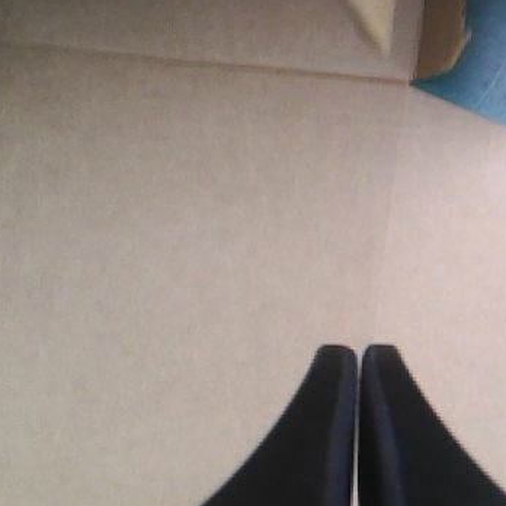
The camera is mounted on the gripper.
Estimate how far the flat board at (105, 258) sits to the left or right of the gripper tips. A rough figure will do.
Left by 0.11 meters.
Tool tip moves 0.35 meters along its heading. Still short of the flat board at (105, 258) afterwards? Yes or no?
No.
